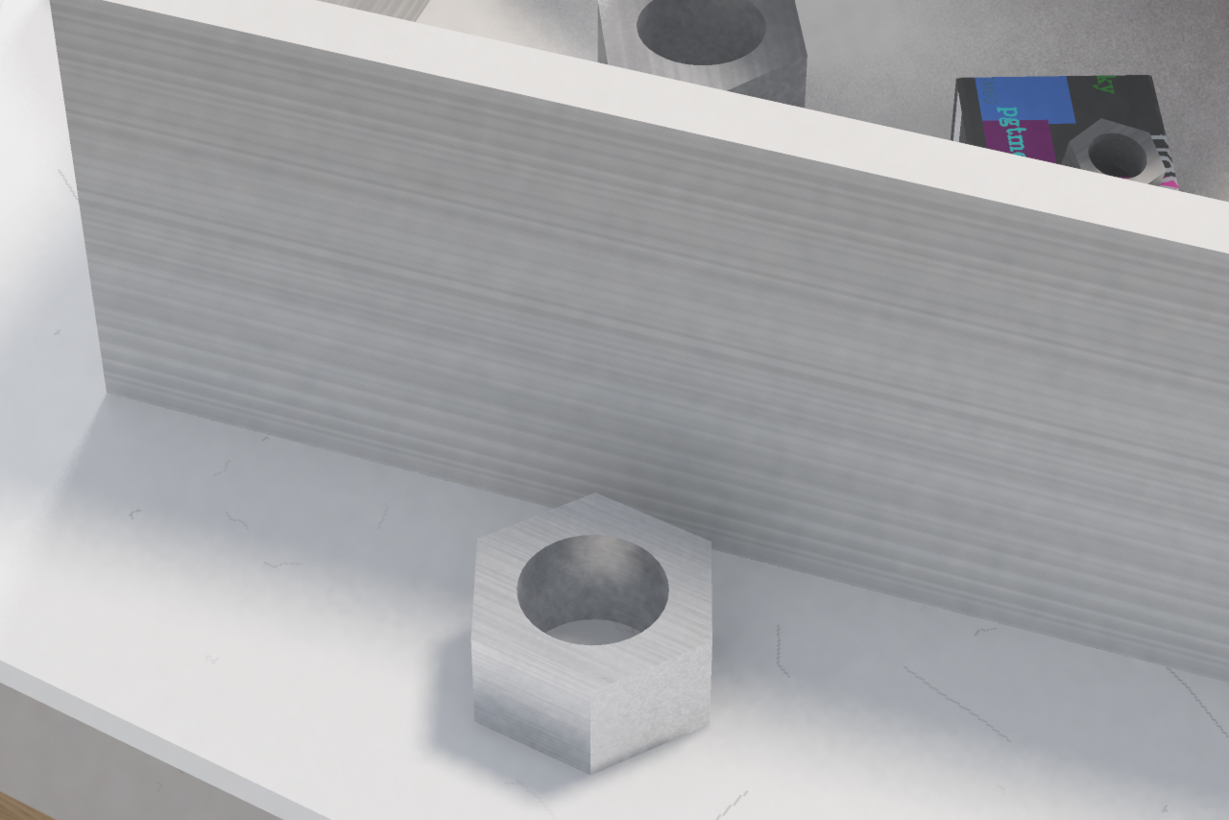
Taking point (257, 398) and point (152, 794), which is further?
point (257, 398)

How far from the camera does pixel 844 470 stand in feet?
1.46

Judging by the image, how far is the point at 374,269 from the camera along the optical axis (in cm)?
45.1

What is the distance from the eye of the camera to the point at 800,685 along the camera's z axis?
446 mm

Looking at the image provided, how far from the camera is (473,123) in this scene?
42.6 centimetres

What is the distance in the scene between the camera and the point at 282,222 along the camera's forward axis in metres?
0.45

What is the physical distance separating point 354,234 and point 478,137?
2.9 centimetres

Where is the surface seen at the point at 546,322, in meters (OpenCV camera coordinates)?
(-0.009, -0.012, 0.446)

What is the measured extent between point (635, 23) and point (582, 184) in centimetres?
10.2

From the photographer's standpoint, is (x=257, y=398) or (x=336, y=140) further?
(x=257, y=398)

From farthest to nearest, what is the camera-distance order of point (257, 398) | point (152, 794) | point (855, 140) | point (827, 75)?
point (827, 75), point (257, 398), point (152, 794), point (855, 140)

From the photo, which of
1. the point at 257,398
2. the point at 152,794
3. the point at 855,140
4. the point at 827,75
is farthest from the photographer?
the point at 827,75

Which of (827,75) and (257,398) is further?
(827,75)

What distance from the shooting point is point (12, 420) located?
1.588 ft

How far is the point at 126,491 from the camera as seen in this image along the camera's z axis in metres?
0.47

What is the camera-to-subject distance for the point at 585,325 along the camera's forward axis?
0.44 meters

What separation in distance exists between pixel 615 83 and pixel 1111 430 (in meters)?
0.08

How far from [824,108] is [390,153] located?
120 millimetres

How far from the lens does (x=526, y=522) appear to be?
44.4 cm

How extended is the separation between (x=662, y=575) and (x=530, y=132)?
0.208 feet

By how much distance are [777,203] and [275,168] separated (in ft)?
0.24

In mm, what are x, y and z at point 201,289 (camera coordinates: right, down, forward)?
(-60, -17, 466)

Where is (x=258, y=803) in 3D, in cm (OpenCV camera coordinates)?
(-4.8, 5.3, 43.2)
